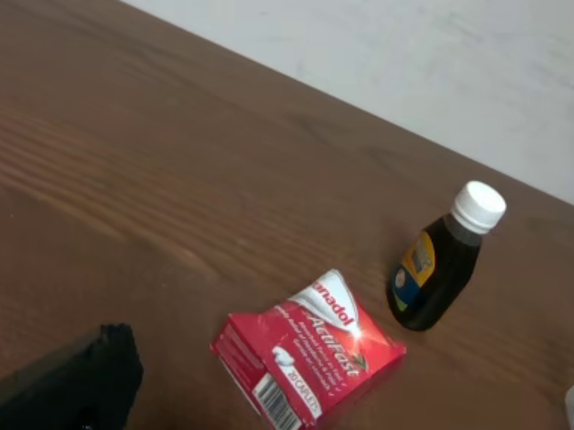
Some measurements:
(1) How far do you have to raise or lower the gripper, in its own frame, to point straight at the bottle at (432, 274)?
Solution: 13.1cm down
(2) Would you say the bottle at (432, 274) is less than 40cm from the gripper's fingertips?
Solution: yes
